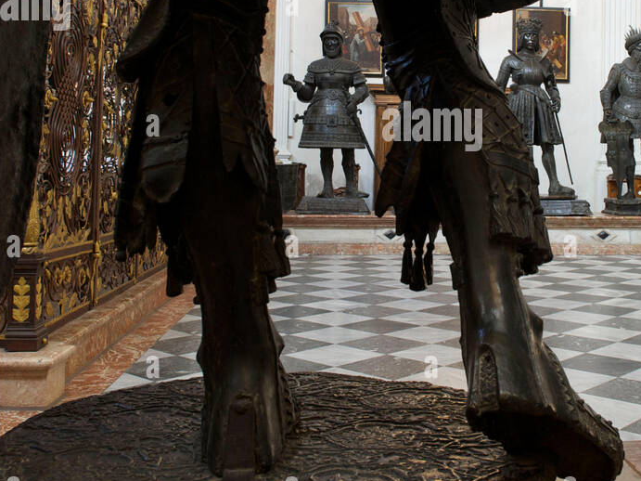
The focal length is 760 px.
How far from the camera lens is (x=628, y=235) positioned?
8.21m

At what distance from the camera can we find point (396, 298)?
16.3ft

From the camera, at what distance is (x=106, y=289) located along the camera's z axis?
13.3 feet

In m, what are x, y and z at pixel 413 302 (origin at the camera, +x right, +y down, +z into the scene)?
(0.59, 0.38, 4.81)

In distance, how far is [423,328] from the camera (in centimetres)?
389

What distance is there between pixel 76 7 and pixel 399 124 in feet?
9.45

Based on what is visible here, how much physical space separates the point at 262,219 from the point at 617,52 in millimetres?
12405

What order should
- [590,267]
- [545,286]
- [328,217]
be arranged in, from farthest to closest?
[328,217]
[590,267]
[545,286]

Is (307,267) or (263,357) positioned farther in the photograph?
(307,267)

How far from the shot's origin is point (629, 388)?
2647 mm

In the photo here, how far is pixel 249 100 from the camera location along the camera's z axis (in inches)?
41.8

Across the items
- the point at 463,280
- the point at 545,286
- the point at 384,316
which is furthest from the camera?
the point at 545,286

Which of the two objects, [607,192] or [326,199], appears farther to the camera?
[607,192]

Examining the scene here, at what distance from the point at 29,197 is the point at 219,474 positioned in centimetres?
54

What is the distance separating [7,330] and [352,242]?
17.7 ft

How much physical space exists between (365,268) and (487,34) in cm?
693

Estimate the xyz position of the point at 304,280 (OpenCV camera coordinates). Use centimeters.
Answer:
(-10, 29, 584)

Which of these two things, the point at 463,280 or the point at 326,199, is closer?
the point at 463,280

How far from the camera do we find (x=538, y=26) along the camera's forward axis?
895 centimetres

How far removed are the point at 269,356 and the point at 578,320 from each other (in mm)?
3265

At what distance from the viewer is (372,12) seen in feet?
40.8

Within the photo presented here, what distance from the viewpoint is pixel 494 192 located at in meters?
1.04

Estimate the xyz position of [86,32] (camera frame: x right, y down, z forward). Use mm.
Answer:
(-1109, -1000, 3793)
